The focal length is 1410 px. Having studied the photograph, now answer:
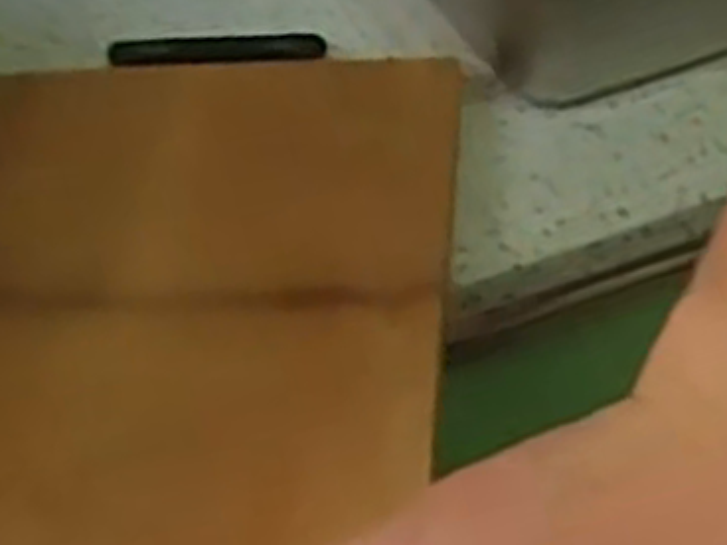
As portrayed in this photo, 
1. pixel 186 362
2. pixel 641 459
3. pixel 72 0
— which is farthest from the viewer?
pixel 72 0

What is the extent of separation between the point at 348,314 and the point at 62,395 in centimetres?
12.3

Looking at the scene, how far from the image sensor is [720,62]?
0.739 metres

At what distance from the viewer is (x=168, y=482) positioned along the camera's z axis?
554 mm

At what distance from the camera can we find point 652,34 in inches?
28.11

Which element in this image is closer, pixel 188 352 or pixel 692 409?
pixel 692 409

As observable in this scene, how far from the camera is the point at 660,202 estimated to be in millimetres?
673

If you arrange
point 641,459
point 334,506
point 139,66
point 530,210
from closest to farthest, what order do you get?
point 641,459, point 334,506, point 530,210, point 139,66

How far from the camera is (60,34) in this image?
0.833m

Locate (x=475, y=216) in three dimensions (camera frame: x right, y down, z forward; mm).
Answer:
(53, -27, 670)

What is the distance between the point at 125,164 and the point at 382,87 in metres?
0.144

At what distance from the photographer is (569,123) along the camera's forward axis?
0.717 metres

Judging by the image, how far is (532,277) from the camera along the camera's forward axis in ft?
2.172

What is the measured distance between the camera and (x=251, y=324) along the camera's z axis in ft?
1.988

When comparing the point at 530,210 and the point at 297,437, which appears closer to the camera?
the point at 297,437

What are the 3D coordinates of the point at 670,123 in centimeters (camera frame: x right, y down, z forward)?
(15.7, -7.6, 71.8)

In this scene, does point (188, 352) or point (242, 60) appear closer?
point (188, 352)

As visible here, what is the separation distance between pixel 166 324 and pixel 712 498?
1.226ft

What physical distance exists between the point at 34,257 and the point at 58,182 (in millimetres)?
47

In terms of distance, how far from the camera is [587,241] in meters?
0.665

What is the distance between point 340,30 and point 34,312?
0.861 feet

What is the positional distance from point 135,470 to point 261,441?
0.165 ft

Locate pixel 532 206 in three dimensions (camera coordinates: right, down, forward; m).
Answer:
(0.081, -0.032, 0.673)
